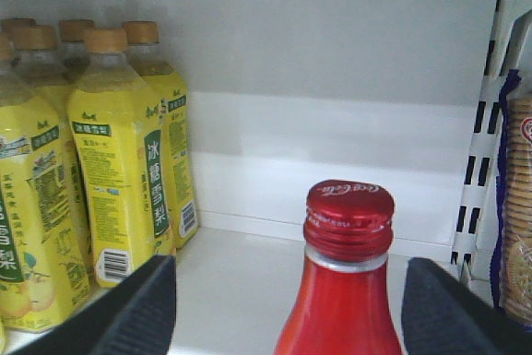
[INFO] the yellow label at (42, 275) left-right relation to gripper: left
[INFO] the yellow label at (42, 275) forward offset from the fingertips along the tool axis (meters): 0.186
